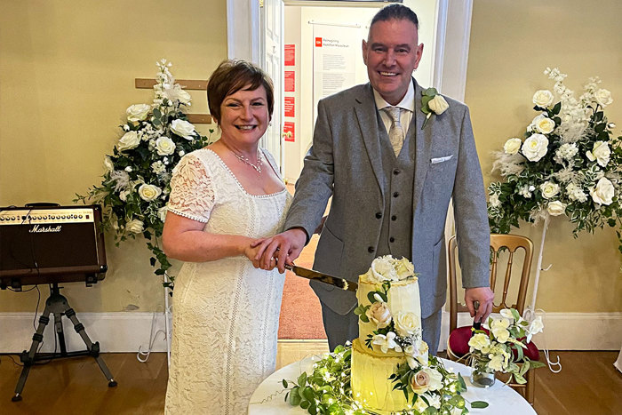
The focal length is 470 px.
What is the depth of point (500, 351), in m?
1.243
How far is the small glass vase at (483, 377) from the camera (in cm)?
130.5
